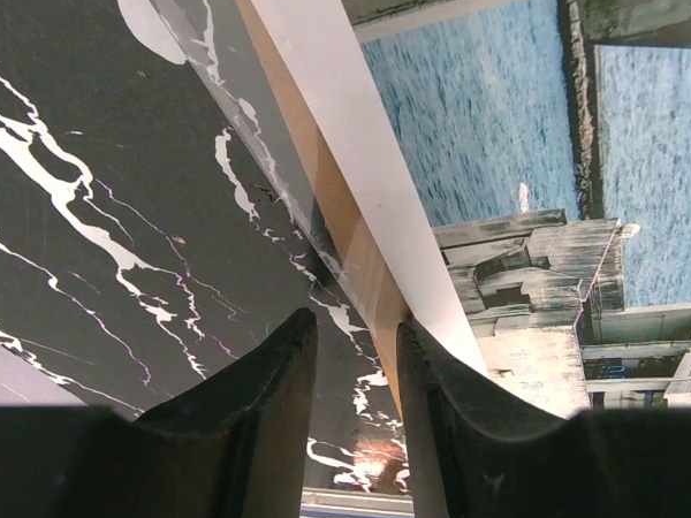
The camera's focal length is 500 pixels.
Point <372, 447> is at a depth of 23.9 cm.
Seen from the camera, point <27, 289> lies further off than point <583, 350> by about 3.4 cm.
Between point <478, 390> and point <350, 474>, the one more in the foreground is point <478, 390>.
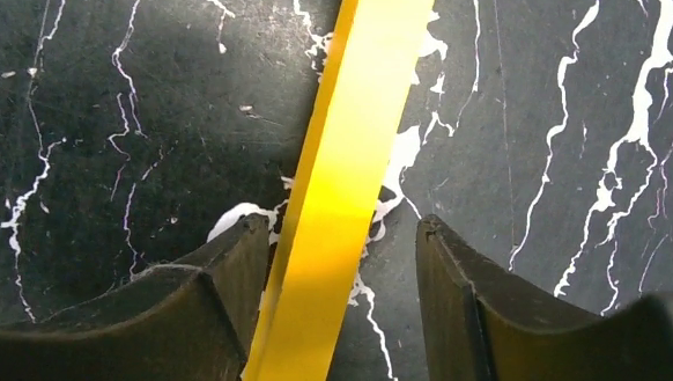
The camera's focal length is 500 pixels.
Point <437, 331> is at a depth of 10.3 cm.
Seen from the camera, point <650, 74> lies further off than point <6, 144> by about 4.4 cm.
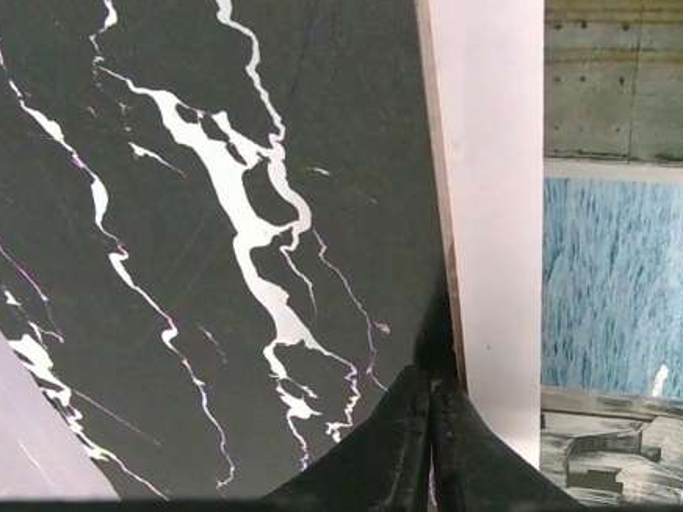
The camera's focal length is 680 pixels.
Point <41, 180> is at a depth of 15.6 cm.
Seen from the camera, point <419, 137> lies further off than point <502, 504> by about 3.6 cm.
